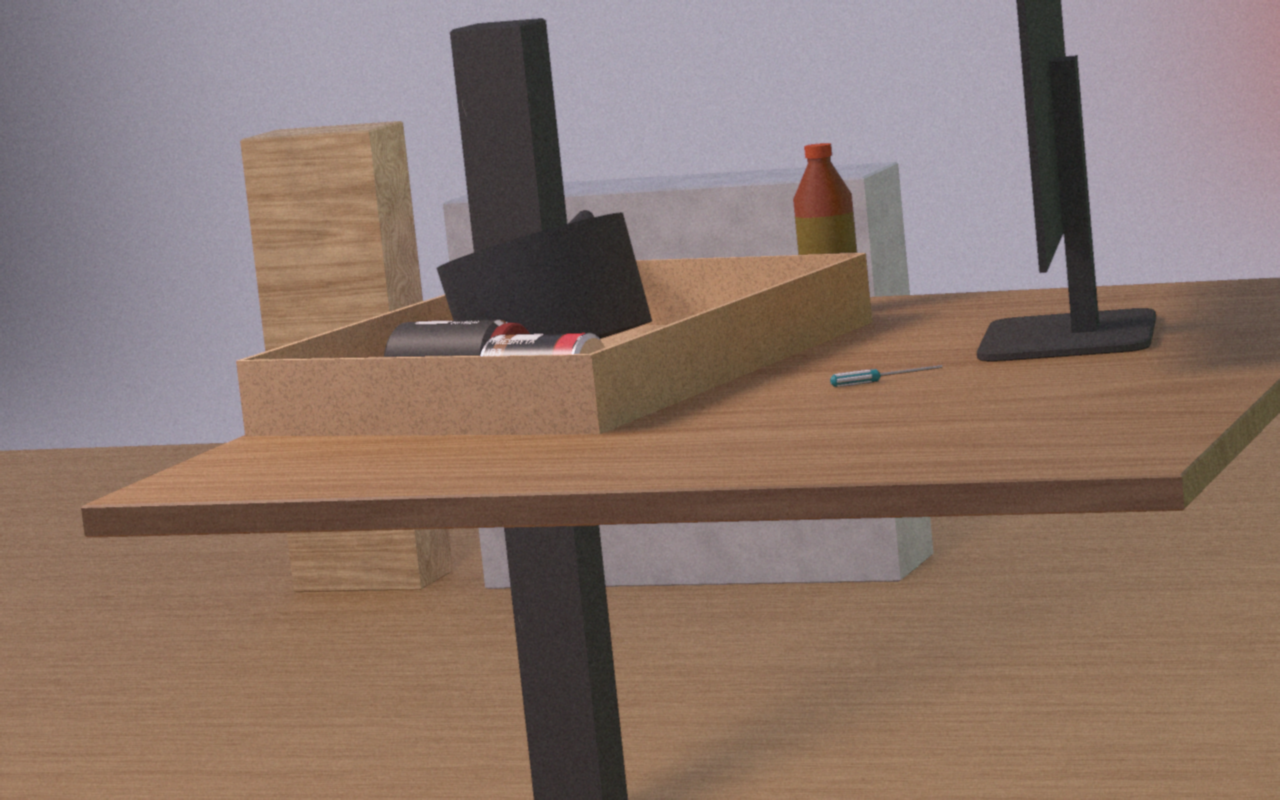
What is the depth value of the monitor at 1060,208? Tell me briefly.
The camera is 11.8 feet from the monitor at 1060,208.
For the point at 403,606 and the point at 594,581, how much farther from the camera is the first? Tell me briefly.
by 5.9 feet
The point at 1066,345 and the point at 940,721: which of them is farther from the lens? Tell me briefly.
The point at 940,721, by depth.
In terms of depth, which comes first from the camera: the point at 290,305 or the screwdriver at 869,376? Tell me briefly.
It's the screwdriver at 869,376.
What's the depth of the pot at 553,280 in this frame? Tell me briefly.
The pot at 553,280 sits about 11.9 feet away.
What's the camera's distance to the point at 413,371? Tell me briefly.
Estimated at 11.3 feet.
